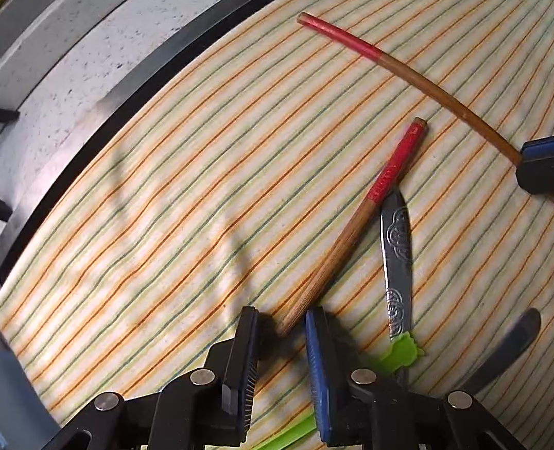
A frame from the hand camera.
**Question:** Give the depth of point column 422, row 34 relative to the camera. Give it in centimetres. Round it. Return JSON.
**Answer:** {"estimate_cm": 14}

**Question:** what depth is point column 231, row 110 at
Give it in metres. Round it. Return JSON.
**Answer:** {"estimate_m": 0.14}

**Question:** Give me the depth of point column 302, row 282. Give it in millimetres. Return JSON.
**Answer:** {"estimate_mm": 125}

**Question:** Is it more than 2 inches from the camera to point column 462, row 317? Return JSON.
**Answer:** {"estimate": true}

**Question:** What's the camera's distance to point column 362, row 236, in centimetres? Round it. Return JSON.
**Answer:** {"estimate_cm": 13}

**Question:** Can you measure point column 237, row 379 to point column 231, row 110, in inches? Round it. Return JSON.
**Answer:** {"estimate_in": 5}

